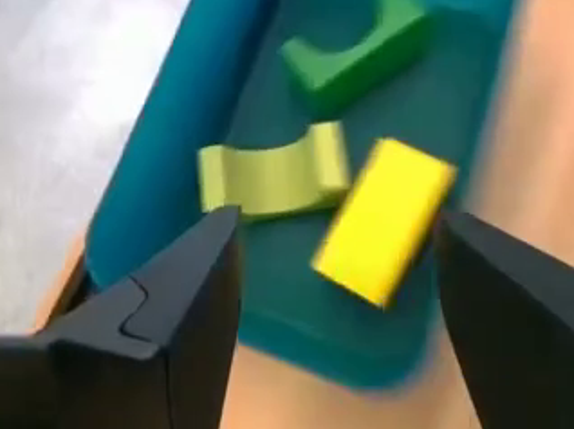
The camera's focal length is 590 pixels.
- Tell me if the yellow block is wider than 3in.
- No.
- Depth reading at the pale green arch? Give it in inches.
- About 10in.
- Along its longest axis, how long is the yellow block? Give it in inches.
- About 2in.
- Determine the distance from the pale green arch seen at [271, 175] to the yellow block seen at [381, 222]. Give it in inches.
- About 2in.
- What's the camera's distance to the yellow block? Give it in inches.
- About 9in.
